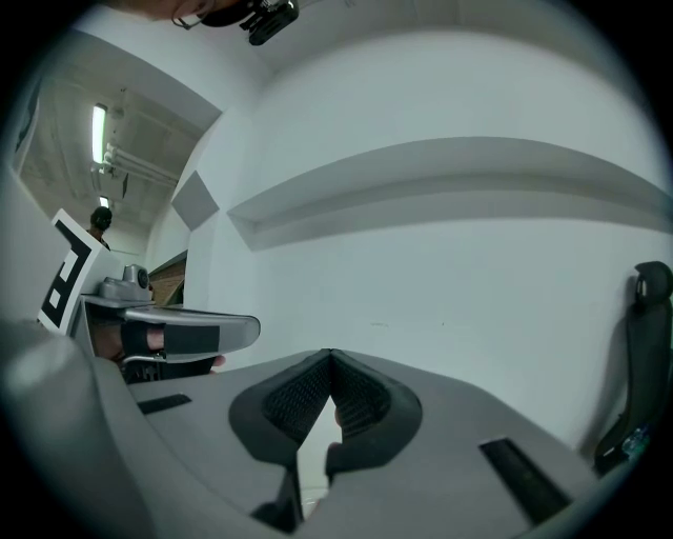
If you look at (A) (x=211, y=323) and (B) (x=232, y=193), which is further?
(B) (x=232, y=193)

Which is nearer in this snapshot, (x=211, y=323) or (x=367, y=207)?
(x=211, y=323)

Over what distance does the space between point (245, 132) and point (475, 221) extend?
45.26 inches

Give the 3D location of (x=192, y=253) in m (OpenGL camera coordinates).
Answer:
(-0.738, 0.082, -0.653)

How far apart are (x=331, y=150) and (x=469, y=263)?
48.7cm

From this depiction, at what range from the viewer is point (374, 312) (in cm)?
44.1

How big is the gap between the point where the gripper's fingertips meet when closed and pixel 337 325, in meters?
0.395

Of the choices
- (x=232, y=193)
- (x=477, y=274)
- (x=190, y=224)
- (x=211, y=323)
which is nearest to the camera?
(x=211, y=323)

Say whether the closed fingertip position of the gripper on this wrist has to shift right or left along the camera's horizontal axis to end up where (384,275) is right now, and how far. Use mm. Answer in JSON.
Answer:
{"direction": "right", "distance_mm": 144}

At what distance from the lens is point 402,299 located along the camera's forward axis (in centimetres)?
41.4

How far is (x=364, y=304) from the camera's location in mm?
456

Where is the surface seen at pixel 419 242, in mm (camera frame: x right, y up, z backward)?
(232, 75, -415)

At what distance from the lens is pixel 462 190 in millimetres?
373

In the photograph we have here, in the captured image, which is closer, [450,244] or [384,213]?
[450,244]

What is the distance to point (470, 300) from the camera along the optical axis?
339 mm

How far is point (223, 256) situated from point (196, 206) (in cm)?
32.2

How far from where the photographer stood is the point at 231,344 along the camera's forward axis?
11.1cm

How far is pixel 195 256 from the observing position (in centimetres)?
63.2

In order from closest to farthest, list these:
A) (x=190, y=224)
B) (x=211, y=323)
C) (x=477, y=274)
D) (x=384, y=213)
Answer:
(x=211, y=323), (x=477, y=274), (x=384, y=213), (x=190, y=224)

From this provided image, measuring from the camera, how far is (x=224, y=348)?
104mm

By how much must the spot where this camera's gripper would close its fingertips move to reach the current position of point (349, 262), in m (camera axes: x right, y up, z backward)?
(0.048, 0.073, -0.387)

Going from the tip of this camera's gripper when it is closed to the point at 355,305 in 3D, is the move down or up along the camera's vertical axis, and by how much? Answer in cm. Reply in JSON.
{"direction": "down", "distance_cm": 5.7}

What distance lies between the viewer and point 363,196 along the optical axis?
1.654 feet

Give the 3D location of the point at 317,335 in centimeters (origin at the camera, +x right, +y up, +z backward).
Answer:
(-6.5, -22.1, -50.5)

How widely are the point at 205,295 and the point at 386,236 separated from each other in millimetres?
705

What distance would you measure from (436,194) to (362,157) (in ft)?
0.814

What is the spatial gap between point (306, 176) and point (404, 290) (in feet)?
1.425
